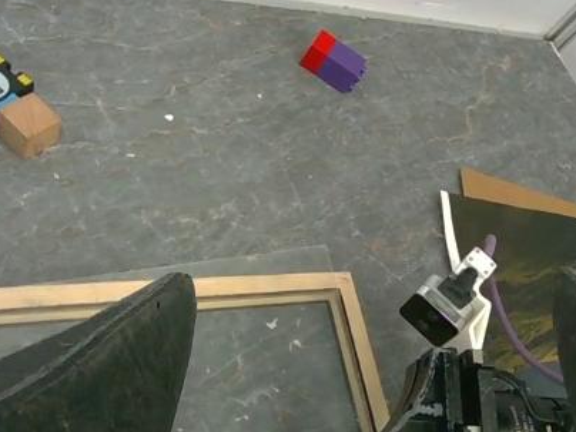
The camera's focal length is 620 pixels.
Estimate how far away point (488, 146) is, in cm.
74.6
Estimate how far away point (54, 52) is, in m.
0.511
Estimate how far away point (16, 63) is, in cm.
48.8
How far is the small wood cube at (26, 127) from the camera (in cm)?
44.6
